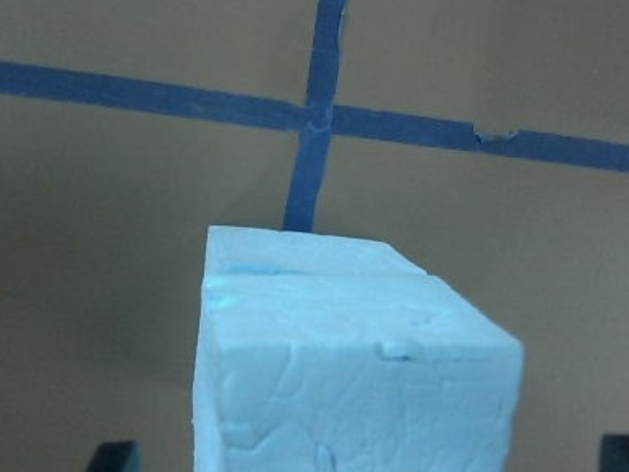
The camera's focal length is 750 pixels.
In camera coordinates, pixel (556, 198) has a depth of 26.6 cm.
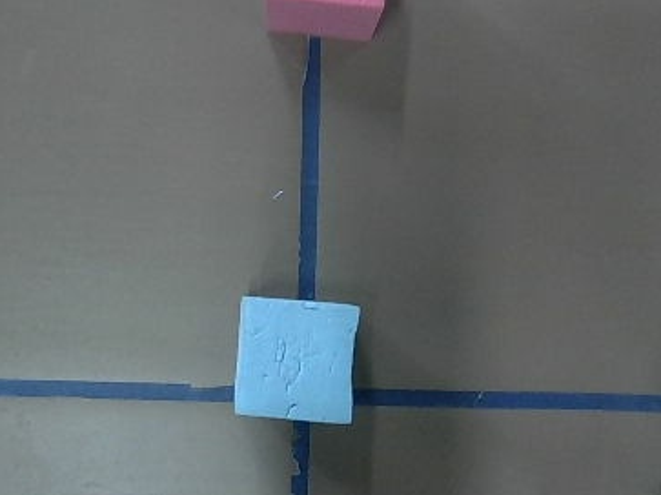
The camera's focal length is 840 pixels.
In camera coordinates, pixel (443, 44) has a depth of 48.5 cm.
